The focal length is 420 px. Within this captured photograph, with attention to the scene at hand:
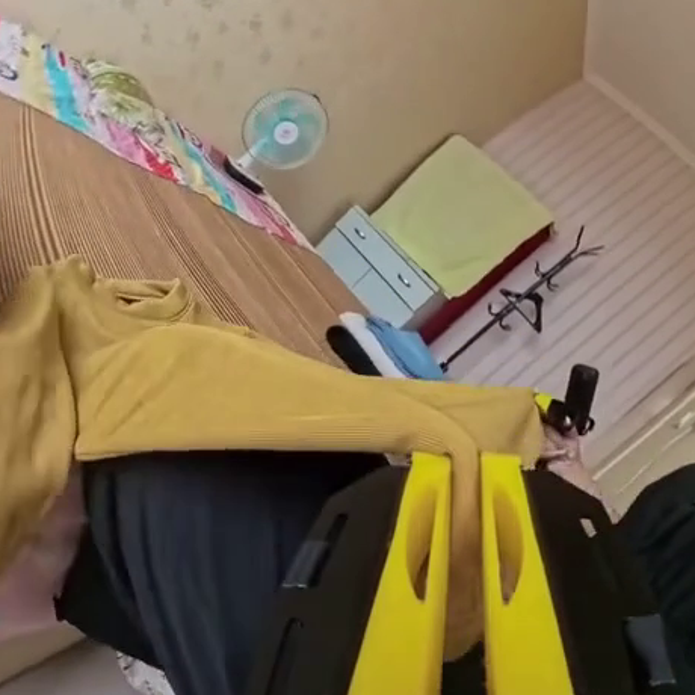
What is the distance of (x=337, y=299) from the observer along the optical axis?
5.187ft

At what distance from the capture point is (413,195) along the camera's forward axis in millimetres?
3031

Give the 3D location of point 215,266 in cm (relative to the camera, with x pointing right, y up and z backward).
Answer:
(-29.3, 18.3, -95.4)

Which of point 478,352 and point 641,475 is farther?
point 478,352

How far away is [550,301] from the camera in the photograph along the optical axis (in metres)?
2.828

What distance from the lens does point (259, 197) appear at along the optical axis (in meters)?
2.004

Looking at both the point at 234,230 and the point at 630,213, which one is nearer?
the point at 234,230

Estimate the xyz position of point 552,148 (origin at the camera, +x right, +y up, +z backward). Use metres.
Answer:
(1.477, 1.667, -3.020)

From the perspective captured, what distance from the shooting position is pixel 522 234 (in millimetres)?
2679

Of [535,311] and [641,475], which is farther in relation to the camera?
[535,311]

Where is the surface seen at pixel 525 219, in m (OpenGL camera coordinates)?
(1.121, 0.903, -2.684)

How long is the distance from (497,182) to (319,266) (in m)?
1.717

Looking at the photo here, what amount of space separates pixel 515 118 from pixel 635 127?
97.6cm

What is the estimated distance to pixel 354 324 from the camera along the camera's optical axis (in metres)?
1.213

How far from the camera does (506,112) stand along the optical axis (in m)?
3.055

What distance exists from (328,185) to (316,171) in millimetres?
165

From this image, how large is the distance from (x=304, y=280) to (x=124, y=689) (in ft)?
4.058

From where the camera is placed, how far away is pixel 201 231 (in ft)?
3.505

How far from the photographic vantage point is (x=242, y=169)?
2032 mm

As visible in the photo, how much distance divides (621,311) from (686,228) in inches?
35.28

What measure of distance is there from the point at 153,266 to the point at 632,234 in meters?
3.134
